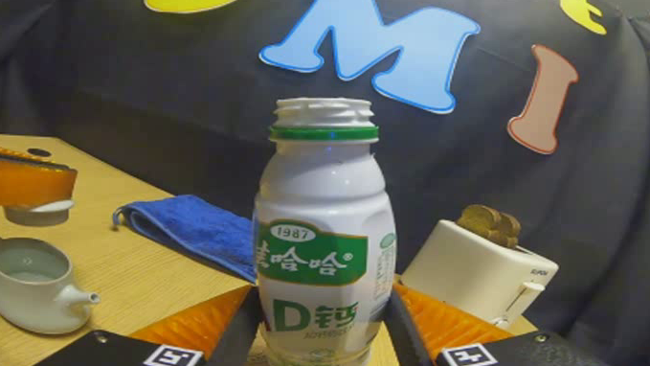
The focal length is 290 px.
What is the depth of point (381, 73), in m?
0.45
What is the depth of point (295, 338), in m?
0.12
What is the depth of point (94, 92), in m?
0.52
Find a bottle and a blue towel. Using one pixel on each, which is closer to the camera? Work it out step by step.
Bottle: pixel (324, 215), depth ≈ 9.7 cm
Blue towel: pixel (191, 226), depth ≈ 36.0 cm
Compare the depths: 9.7 < 36.0
Closer: bottle
